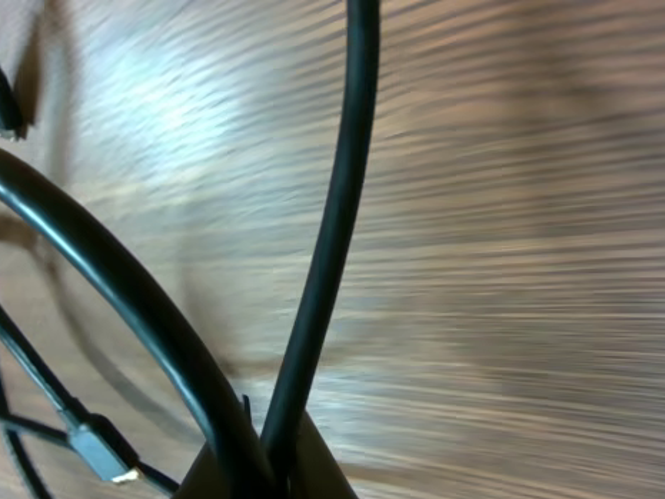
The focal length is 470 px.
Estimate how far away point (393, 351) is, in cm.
13.2
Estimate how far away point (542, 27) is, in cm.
9.3
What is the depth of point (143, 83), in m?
0.144
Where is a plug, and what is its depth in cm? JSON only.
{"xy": [103, 448], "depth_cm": 17.3}
